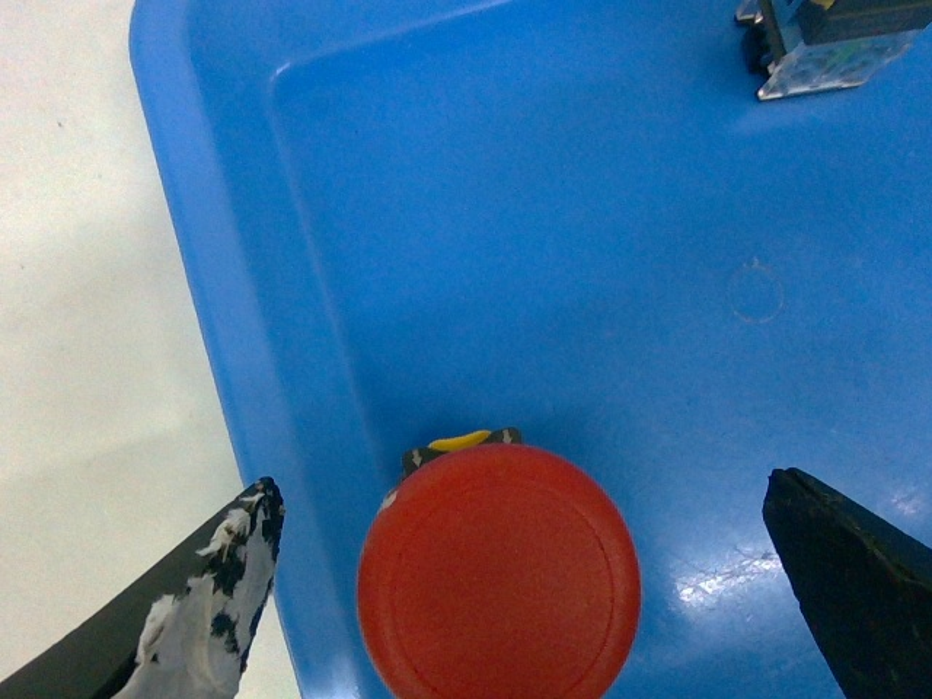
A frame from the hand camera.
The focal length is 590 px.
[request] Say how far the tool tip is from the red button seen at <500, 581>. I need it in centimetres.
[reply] 2.4 cm
